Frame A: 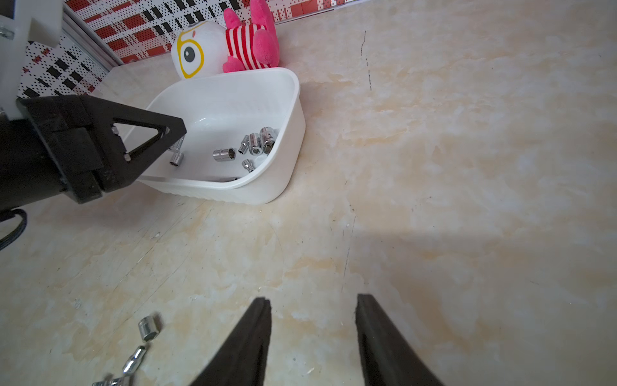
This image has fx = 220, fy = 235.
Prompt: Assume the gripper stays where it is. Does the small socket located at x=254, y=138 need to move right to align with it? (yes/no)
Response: Yes

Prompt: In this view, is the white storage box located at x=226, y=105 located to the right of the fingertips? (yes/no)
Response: No

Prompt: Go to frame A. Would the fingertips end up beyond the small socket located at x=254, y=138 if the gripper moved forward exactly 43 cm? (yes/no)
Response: Yes

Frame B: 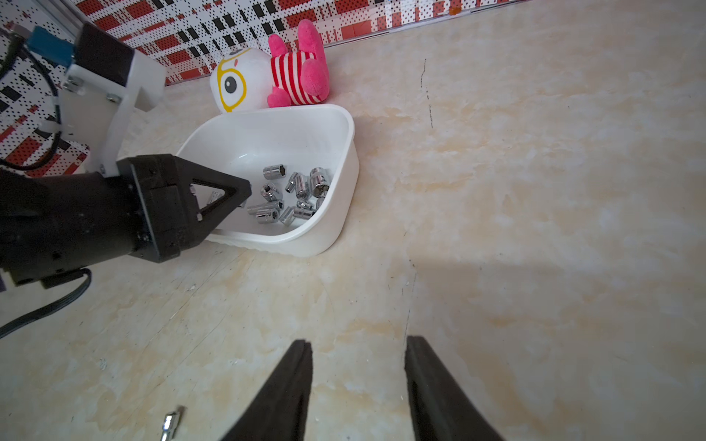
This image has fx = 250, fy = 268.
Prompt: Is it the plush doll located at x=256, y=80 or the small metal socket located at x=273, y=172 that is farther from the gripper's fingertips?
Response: The plush doll

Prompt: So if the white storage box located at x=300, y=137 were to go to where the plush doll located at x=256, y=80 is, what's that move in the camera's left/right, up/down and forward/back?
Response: Left 7.5 cm, up 9.1 cm, forward 4.1 cm

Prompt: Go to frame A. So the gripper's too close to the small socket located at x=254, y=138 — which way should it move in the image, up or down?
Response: Down

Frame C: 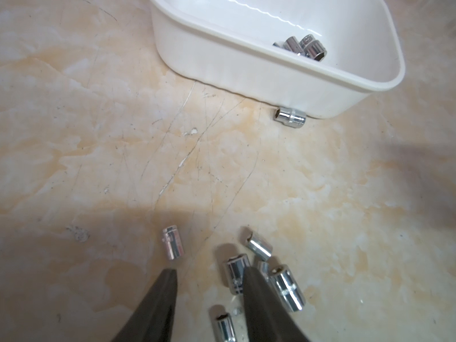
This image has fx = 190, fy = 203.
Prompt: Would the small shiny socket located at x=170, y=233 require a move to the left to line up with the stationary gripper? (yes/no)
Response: No

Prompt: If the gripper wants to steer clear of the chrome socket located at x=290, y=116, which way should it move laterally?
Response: Left

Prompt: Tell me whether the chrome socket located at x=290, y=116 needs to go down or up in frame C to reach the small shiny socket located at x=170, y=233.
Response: Down

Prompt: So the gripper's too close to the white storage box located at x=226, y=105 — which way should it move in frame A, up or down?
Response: Down

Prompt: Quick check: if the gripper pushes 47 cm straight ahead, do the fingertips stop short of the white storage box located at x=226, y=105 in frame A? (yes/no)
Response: No

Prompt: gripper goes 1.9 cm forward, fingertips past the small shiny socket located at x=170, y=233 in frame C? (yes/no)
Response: No

